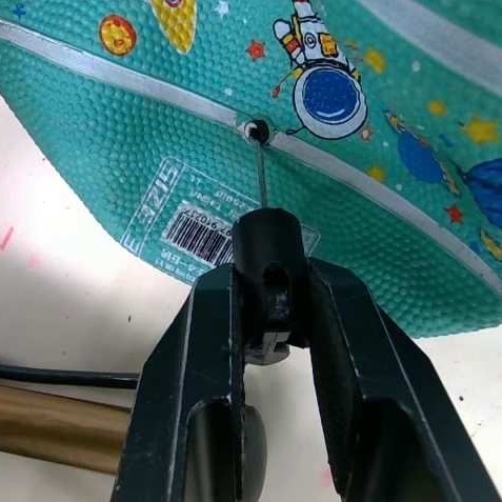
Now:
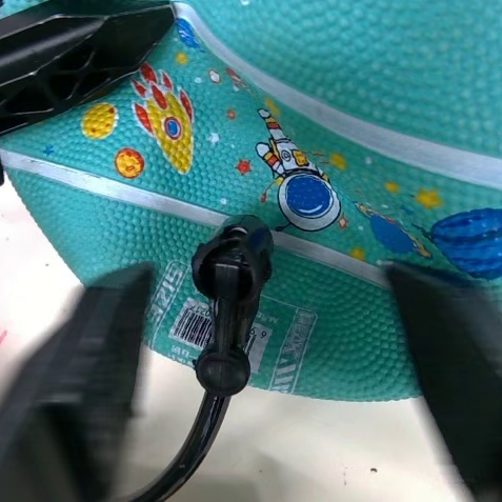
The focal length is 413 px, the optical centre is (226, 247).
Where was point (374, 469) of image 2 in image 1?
hidden
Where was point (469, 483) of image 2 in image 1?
on the gripper
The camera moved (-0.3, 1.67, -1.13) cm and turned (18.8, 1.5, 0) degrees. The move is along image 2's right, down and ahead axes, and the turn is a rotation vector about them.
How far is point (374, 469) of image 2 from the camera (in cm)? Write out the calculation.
In image 1: hidden, so can't triangulate
Estimated depth: about 17.6 cm
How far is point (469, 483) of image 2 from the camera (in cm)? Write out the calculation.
In image 1: it moves with the camera, so can't triangulate
Estimated depth: about 7.2 cm
